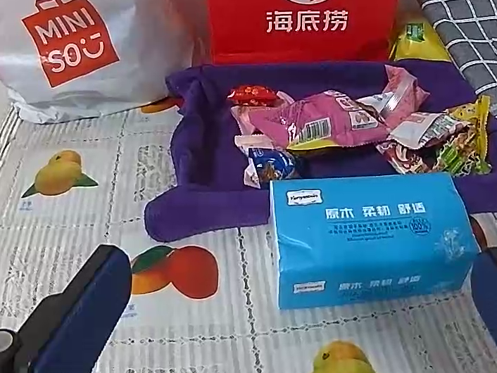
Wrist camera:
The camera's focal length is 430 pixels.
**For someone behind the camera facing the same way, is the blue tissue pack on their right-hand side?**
Yes.

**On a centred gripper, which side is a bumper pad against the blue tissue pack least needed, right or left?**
Left.

